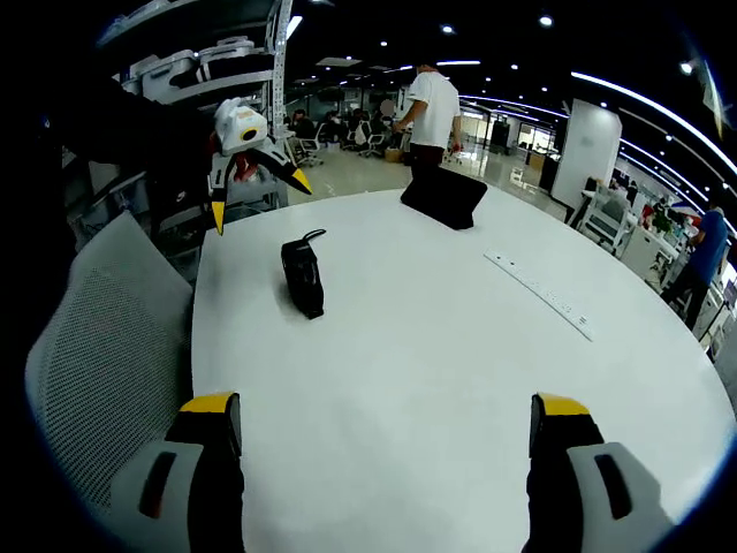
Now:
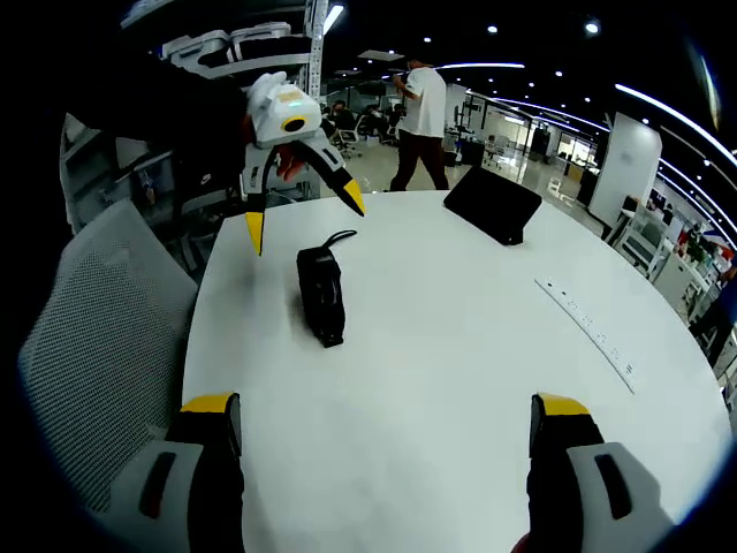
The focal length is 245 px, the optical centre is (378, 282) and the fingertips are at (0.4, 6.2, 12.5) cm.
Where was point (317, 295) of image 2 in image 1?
[300, 276]
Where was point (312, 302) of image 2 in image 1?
[296, 283]
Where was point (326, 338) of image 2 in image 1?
[310, 312]
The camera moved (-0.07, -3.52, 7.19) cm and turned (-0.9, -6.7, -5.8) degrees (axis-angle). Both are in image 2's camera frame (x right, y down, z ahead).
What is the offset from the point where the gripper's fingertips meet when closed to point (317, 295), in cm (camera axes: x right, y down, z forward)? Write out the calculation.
Same point in image 1: (300, 276)
Lens distortion: small
Without the rotation = (300, 276) rotated by (0.9, 6.7, 5.8) degrees = (332, 266)
Shift in y = 266 - 295 = -29 px
Pixels from centre = 266 - 282 = -16 px
Depth = (focal length * move down - pixels from centre * move ahead) / shift = (245 * (-3.52) - (-16) * 7.19) / (-29) = (-862.4 - (-115.04)) / (-29) = -747.36 / (-29) = 25.8 cm
Right of the camera: about -6.6 cm
Down from the camera: about 1.4 cm
From the fingertips = (right, down, depth) - fingertips = (-6.6, 1.4, 25.8) - (0.4, 6.2, 12.5) = (-7.0, -4.8, 13.3) cm
Would closing now pinch that exact spot? no
